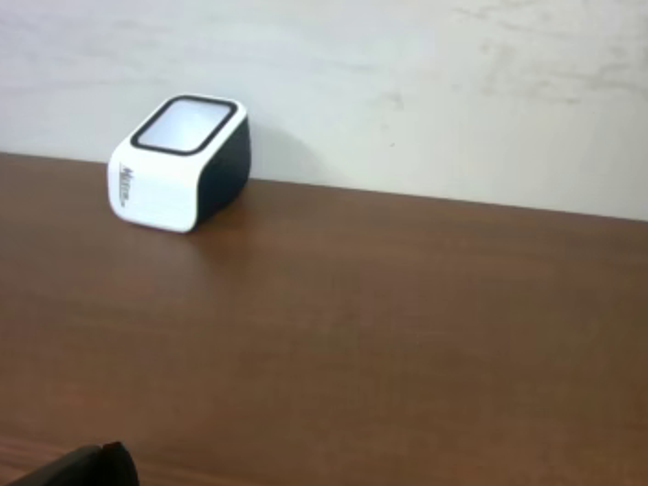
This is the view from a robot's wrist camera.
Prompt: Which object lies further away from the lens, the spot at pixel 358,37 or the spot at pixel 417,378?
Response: the spot at pixel 358,37

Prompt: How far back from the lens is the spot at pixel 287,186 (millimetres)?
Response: approx. 645 mm

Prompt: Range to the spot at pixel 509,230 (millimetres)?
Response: approx. 554 mm

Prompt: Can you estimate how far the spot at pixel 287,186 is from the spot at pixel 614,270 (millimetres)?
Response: approx. 339 mm

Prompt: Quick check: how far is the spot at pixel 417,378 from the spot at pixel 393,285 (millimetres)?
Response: approx. 113 mm

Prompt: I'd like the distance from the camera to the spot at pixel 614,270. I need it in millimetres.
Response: approx. 485 mm

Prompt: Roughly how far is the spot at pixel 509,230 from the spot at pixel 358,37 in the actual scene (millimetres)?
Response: approx. 231 mm

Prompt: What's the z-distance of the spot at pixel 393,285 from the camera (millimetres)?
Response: approx. 467 mm

